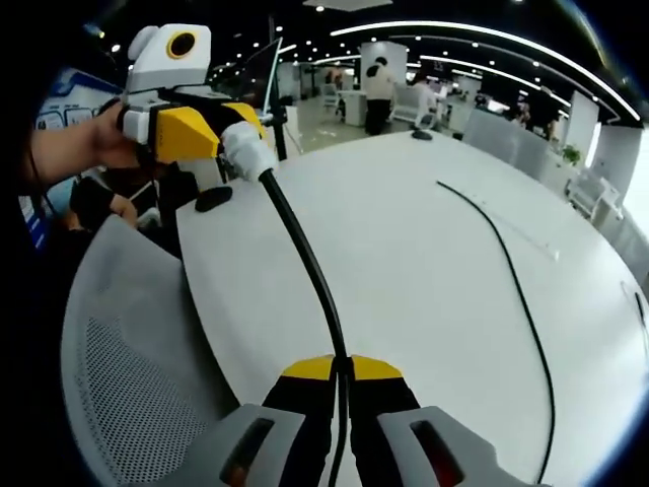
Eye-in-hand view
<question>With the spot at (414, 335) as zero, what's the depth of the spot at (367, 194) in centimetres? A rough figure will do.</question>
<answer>22cm</answer>
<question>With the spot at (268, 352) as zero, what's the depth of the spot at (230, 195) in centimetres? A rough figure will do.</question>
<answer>24cm</answer>
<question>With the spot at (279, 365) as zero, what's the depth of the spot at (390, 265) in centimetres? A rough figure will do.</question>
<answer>10cm</answer>
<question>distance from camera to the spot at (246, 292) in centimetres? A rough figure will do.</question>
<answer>27cm</answer>
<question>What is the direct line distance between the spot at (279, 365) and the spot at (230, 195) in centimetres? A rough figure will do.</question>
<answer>40cm</answer>
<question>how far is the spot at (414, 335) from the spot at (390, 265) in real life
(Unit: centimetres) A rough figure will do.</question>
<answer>11cm</answer>
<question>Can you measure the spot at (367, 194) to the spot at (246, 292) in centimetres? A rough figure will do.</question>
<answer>31cm</answer>
